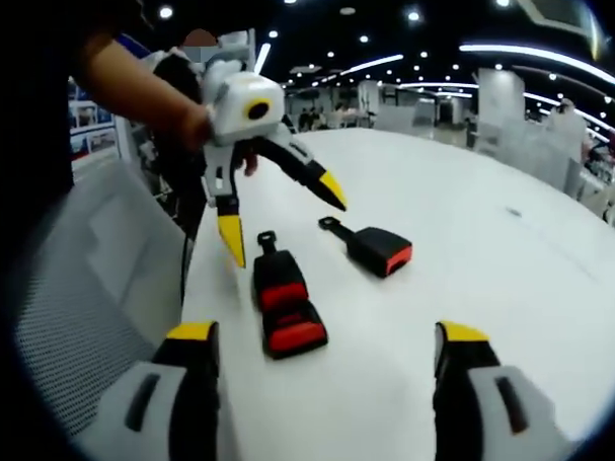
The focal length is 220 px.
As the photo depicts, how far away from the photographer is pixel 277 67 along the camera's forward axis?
462.8cm

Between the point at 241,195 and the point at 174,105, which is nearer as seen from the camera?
the point at 174,105

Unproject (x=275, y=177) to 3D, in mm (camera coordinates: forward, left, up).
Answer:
(594, 93, 150)

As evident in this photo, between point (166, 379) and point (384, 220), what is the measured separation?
0.34 m

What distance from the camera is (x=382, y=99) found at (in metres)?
5.01

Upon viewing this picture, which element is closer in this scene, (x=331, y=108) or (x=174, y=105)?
(x=174, y=105)

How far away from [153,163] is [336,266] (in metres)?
1.15

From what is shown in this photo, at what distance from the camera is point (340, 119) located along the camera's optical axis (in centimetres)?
500.8

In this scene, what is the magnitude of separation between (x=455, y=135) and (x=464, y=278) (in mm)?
5754

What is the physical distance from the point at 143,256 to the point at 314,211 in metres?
0.29

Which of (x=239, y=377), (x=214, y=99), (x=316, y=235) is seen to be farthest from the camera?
(x=316, y=235)

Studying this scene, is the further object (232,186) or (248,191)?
(248,191)

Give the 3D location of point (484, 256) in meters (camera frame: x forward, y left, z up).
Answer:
(0.220, -0.245, -0.037)

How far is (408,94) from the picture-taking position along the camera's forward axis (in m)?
4.57

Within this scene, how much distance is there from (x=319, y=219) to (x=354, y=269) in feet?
0.43

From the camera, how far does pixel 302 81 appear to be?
532.1cm

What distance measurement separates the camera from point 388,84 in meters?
4.70

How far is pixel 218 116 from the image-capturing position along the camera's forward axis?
0.548 ft

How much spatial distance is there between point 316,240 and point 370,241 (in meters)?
0.09

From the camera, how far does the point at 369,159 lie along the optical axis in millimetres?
687

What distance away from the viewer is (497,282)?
178mm

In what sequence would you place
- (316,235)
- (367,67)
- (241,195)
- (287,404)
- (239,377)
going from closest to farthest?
(287,404), (239,377), (316,235), (241,195), (367,67)

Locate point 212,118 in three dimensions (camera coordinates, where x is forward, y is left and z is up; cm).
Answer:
(17.8, 9.7, 11.2)
